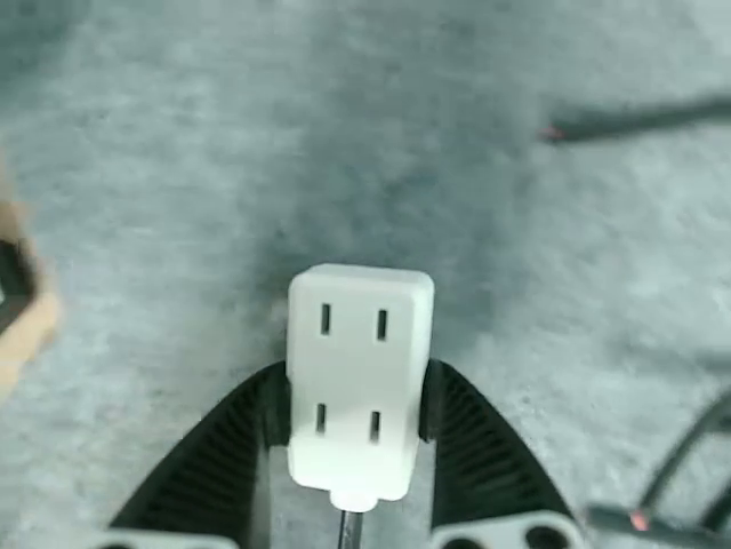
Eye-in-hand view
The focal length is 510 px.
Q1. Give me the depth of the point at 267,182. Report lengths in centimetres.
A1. 11.5 centimetres.

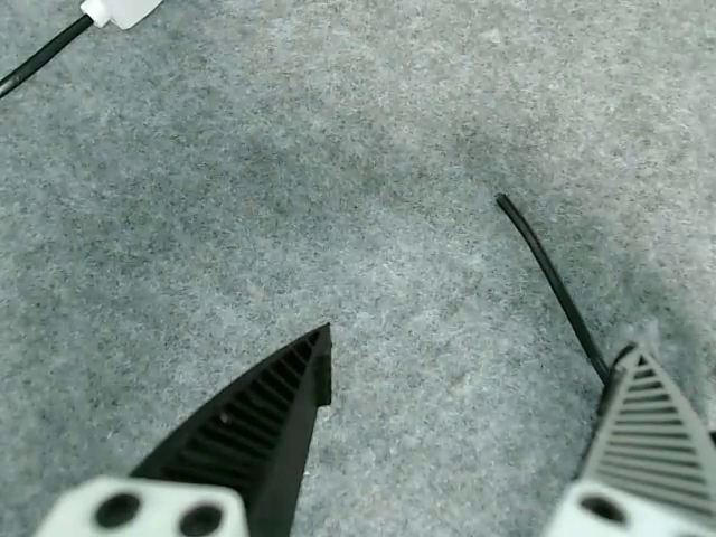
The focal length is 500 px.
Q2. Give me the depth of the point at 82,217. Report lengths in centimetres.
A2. 21.3 centimetres.

